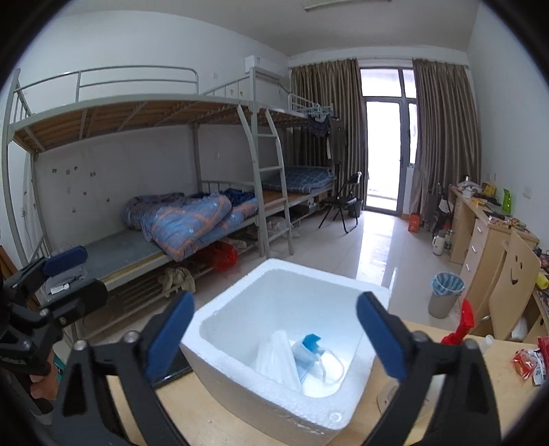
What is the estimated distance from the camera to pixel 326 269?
1.836 meters

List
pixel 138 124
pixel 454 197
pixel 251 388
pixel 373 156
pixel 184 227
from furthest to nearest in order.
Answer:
1. pixel 373 156
2. pixel 454 197
3. pixel 138 124
4. pixel 184 227
5. pixel 251 388

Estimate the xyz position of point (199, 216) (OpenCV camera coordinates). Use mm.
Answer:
(-490, -112, 1302)

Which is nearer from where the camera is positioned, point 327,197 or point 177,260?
point 177,260

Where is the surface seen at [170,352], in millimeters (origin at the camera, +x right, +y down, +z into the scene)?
(-46, 52, 74)

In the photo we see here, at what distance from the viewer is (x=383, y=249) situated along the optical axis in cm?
211.1

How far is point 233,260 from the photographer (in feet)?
5.721

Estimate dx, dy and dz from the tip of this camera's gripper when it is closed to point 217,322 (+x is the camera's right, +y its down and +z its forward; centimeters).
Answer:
(-6.2, 5.7, 7.5)

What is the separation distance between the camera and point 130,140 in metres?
1.581

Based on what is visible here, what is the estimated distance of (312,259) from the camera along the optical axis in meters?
2.026

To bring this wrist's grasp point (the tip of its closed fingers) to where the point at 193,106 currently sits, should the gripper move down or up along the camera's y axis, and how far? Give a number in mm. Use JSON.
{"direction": "up", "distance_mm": 1025}

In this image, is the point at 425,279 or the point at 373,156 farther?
the point at 373,156

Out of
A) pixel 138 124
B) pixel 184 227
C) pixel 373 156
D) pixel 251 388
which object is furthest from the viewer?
pixel 373 156

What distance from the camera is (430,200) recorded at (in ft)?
7.615

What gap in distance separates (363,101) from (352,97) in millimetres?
194

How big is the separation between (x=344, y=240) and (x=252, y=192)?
47.72 inches

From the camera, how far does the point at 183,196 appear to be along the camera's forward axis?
6.667ft

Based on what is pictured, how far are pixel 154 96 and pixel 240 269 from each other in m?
1.562

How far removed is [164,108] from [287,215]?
1.469 m

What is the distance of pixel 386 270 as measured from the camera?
173.6 cm

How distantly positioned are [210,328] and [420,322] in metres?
1.493

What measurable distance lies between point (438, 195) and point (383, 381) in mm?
2964

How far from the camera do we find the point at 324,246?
7.411ft

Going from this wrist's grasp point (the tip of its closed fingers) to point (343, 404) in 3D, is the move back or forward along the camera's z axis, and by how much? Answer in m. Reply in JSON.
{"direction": "back", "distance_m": 0.028}

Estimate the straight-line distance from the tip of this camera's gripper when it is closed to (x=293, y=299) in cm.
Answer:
15.3

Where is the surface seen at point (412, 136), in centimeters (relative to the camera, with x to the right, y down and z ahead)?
(216.9, -154.1, 252.2)

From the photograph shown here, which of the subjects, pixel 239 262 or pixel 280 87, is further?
pixel 280 87
